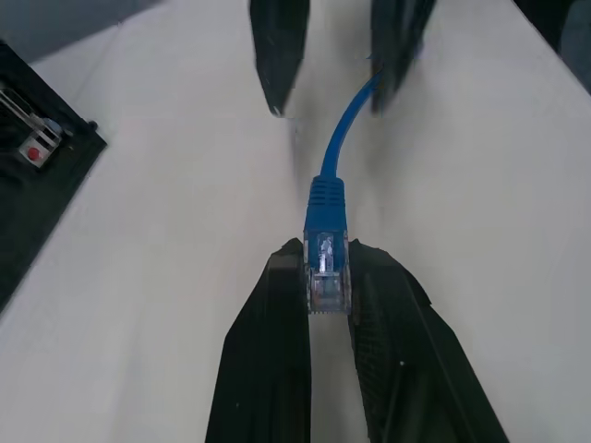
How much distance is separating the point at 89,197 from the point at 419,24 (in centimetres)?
24.6

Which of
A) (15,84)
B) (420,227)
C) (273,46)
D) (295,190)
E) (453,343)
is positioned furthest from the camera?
(15,84)

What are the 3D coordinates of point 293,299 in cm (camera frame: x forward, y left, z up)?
(7.1, 0.1, -1.5)

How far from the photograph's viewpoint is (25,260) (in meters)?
0.233

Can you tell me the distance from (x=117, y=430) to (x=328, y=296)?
128mm

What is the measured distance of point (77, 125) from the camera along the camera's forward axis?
26.9 centimetres

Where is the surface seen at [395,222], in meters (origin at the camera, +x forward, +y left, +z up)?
(0.163, -0.044, 0.001)

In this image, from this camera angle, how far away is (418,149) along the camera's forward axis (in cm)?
18.3

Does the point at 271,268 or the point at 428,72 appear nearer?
the point at 271,268

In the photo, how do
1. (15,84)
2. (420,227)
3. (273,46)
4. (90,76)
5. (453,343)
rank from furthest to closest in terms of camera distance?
1. (90,76)
2. (15,84)
3. (420,227)
4. (273,46)
5. (453,343)

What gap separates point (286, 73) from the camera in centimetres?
12.9

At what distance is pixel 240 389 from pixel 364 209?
0.412 feet

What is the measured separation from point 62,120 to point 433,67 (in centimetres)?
25.4

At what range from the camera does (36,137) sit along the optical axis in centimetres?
24.4

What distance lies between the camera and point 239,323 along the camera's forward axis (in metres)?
0.069

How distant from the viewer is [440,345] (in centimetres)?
6.2

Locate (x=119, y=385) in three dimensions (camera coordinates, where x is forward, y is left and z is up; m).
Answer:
(0.164, 0.080, -0.074)

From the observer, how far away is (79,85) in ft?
1.263

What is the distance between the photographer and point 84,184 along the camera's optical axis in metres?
0.274

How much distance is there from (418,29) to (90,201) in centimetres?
24.2

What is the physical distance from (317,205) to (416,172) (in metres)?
0.098

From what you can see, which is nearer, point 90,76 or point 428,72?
point 428,72

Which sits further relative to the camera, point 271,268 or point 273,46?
point 273,46
